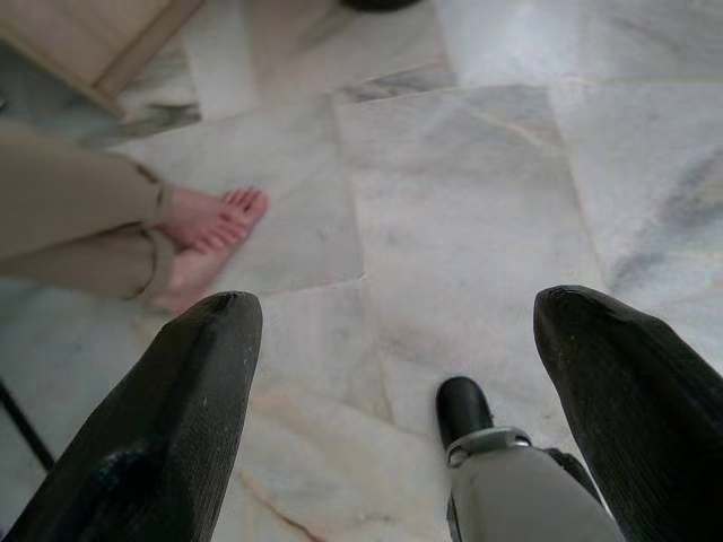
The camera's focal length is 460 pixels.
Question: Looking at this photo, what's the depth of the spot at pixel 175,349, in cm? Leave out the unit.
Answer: 7.0

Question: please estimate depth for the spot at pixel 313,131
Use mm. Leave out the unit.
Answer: 772

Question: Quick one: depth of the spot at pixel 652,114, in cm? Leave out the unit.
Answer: 67.7

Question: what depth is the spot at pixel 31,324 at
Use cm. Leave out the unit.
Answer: 85.0

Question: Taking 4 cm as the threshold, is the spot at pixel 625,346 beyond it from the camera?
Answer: yep

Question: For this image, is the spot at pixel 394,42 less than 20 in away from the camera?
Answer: nope

